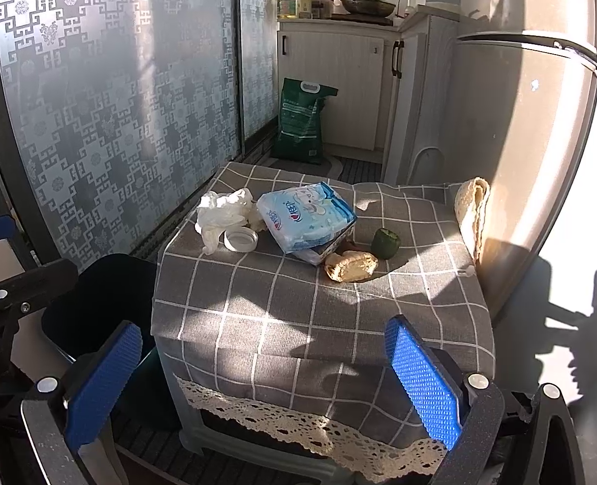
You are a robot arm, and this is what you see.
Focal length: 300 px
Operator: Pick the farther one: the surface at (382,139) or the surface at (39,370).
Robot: the surface at (382,139)
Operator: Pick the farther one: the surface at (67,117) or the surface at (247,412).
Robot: the surface at (67,117)
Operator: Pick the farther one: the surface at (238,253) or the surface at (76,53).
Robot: the surface at (76,53)
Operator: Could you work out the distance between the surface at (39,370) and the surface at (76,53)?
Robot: 626 millimetres
